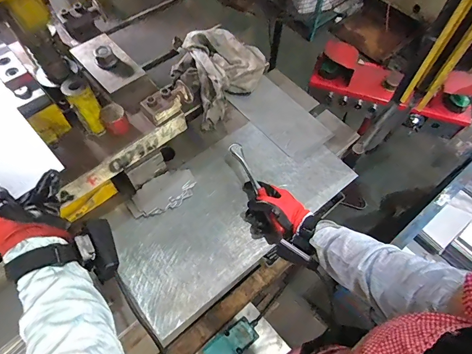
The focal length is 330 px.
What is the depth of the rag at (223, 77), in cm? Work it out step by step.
Opposite edges: (201, 126), (268, 62)
Actual span: about 22.5 cm
Span in the image = sqrt((268 - 201)^2 + (126 - 62)^2) = 93 px
Depth = focal length * actual span / span in the image = 330 * 22.5 / 93 = 79.8 cm
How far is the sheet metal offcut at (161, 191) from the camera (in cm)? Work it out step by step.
Opposite edges: (128, 209), (194, 177)
Actual span: about 14.8 cm
Span in the image = sqrt((194 - 128)^2 + (209 - 177)^2) = 73 px
Depth = focal length * actual span / span in the image = 330 * 14.8 / 73 = 66.9 cm
